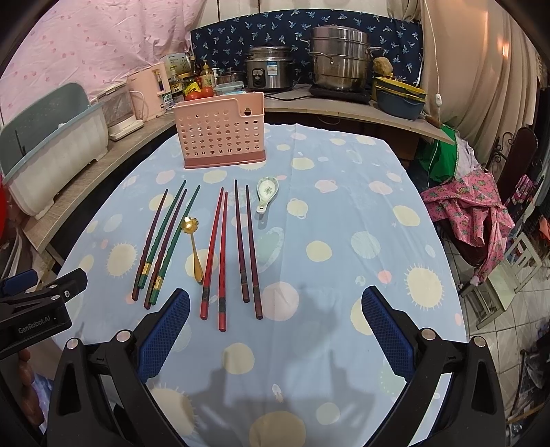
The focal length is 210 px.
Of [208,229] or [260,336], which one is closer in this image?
[260,336]

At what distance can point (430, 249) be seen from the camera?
0.888ft

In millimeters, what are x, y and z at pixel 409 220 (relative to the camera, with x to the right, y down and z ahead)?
(228, -18, 314)

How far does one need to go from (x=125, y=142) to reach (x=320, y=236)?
0.688 meters

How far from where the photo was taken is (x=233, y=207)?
34.3 centimetres

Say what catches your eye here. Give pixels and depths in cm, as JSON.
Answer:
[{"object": "steel steamer pot", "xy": [339, 62], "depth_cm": 66.1}, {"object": "gold flower spoon", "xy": [194, 244], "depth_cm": 29.4}, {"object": "white ceramic spoon", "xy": [266, 193], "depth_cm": 36.5}, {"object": "rice cooker", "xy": [270, 72], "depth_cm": 83.2}, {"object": "blue patterned cloth", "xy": [344, 275], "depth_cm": 25.2}, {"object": "pink perforated utensil holder", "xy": [222, 132], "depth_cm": 38.9}]

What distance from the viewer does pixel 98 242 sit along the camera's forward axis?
11.66 inches

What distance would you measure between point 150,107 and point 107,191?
1.566 feet

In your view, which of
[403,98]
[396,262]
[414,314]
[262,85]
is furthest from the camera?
[262,85]

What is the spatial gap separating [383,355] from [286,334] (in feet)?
0.366

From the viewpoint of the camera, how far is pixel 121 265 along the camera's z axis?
0.266 meters

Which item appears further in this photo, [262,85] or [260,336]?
[262,85]

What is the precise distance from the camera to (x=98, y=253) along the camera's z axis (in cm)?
28.0

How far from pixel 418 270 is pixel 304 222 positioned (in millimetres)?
184

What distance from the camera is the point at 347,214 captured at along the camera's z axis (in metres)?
0.326

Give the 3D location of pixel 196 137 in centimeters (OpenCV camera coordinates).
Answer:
(-16.6, -19.4, 38.9)

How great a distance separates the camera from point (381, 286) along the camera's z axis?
0.237m

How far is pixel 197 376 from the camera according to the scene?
17.2cm
